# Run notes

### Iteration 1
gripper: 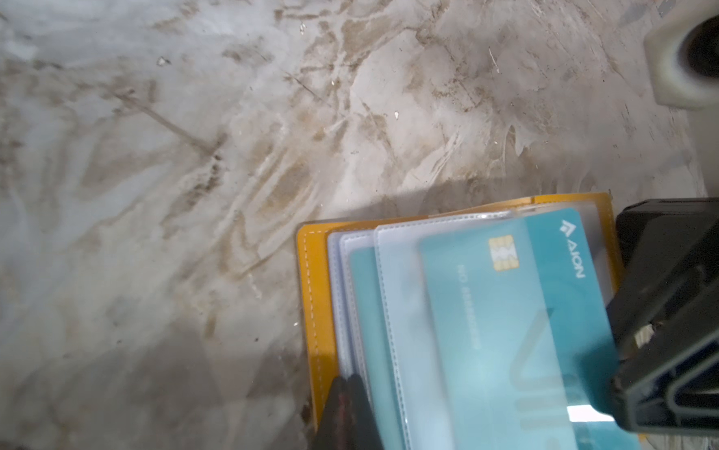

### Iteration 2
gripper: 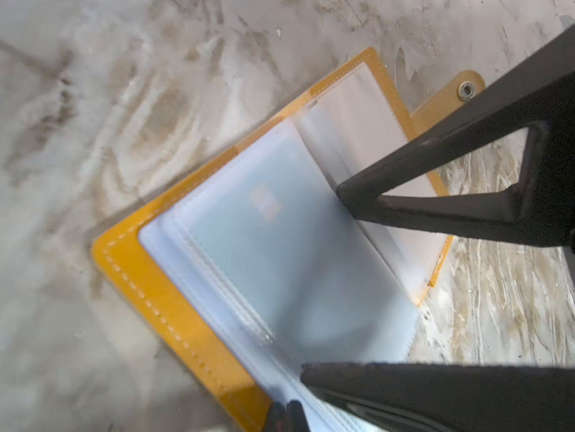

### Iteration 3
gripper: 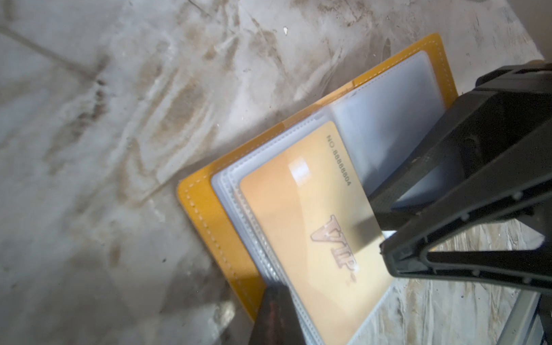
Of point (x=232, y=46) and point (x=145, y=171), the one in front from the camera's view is point (x=145, y=171).
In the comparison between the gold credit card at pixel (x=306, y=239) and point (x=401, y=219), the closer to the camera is the gold credit card at pixel (x=306, y=239).
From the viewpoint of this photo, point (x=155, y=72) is 9 centimeters away.
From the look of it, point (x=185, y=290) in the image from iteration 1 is 8 centimeters from the camera.
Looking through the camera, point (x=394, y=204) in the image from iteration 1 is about 13 centimeters away.
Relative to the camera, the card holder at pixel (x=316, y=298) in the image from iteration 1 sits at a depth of 10 centimeters.
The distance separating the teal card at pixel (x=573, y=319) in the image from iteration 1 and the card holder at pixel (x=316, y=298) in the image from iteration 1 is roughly 9 centimeters.
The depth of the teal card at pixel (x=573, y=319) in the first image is 9 centimeters.
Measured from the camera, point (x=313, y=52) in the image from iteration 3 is 13 centimeters away.
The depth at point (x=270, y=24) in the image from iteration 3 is 12 centimeters.
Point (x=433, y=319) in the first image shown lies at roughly 9 centimeters from the camera.
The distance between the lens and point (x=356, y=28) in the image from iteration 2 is 18 centimeters.
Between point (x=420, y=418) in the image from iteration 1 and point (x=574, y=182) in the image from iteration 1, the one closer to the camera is point (x=420, y=418) in the image from iteration 1.
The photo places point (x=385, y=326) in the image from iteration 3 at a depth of 14 centimeters.
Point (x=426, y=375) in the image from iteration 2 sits 6 centimeters from the camera.
